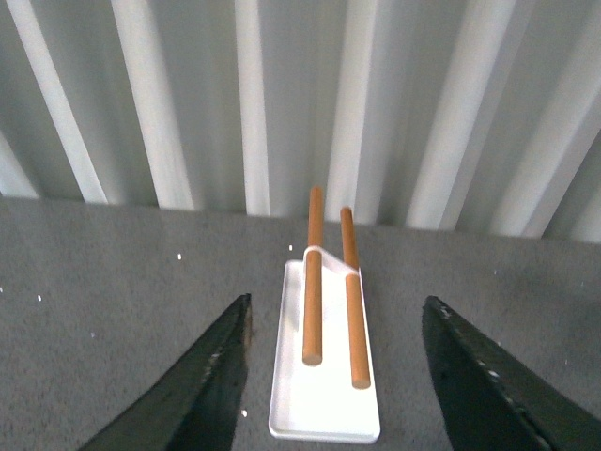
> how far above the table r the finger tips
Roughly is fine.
0.29 metres
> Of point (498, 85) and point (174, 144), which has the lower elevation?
point (174, 144)
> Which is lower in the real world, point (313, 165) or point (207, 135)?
point (313, 165)
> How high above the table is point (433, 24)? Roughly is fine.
0.32 metres
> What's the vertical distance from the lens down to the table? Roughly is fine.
0.37 metres
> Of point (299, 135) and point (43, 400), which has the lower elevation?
point (43, 400)
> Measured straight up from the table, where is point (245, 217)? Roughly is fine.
0.00 metres
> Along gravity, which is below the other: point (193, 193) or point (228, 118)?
point (193, 193)
